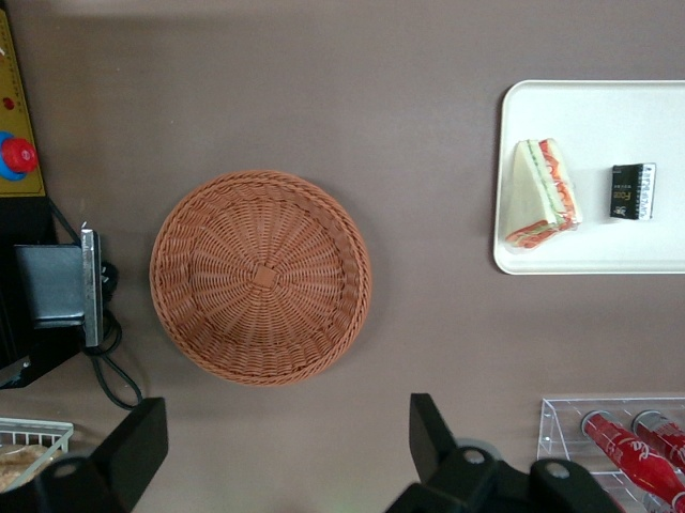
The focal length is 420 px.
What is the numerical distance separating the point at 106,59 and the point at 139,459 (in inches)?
23.59

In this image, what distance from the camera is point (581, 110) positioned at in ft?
1.858

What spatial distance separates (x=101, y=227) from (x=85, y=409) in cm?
29.2

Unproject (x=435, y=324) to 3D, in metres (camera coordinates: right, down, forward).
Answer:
(0.134, 0.094, 0.623)

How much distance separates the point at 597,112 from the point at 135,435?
2.157 ft

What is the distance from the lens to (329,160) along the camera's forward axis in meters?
0.577

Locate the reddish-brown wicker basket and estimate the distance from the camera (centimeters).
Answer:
(260, 277), 59.1 centimeters

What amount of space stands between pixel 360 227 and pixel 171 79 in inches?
12.76

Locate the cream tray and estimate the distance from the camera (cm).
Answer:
(621,251), 60.4 cm

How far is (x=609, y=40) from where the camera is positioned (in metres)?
0.551

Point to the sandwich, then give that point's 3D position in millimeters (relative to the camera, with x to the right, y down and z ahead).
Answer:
[545,192], at (246, -85, 509)

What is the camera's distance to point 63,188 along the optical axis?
1.906 ft

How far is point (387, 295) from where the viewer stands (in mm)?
614

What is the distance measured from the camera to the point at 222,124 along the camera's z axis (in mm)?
567

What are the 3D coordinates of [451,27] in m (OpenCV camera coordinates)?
(0.140, -0.312, 0.547)

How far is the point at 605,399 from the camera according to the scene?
64.6 centimetres

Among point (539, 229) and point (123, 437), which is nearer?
point (123, 437)

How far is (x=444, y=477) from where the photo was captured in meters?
0.095

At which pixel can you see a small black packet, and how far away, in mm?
[633, 191], 544 mm

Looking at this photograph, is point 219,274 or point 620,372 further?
point 620,372

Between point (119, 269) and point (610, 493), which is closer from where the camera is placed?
point (119, 269)
